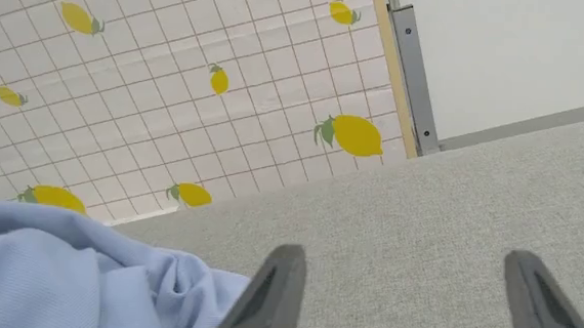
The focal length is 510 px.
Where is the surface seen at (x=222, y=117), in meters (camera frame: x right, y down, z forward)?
(-0.117, -0.081, 0.942)

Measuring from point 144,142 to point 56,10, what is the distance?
245 millimetres

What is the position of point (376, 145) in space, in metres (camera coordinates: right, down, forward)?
(0.157, -0.036, 0.928)

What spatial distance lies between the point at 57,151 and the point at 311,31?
1.693ft

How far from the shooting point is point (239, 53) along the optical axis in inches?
35.05

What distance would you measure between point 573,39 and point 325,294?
37.24 inches

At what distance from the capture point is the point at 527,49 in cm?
98.7

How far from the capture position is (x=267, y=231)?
360mm

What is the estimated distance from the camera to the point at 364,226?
328mm

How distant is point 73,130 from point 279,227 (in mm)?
736

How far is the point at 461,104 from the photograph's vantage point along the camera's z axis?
1.053m

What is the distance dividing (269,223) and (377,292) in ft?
0.426

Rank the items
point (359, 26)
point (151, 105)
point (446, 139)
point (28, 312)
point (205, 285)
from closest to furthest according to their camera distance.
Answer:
1. point (28, 312)
2. point (205, 285)
3. point (359, 26)
4. point (151, 105)
5. point (446, 139)

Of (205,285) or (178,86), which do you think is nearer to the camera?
(205,285)

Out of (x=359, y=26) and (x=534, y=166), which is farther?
(x=359, y=26)

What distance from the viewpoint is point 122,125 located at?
0.971 metres

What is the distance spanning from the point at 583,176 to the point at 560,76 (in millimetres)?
802

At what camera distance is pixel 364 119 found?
2.985 ft

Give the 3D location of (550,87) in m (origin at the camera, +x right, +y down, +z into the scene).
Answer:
(0.547, -0.166, 1.012)

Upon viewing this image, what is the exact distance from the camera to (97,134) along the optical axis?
0.986 metres

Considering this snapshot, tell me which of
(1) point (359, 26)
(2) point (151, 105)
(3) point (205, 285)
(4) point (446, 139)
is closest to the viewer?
(3) point (205, 285)

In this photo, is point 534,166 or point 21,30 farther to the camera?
point 21,30

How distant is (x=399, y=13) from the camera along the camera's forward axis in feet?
3.186
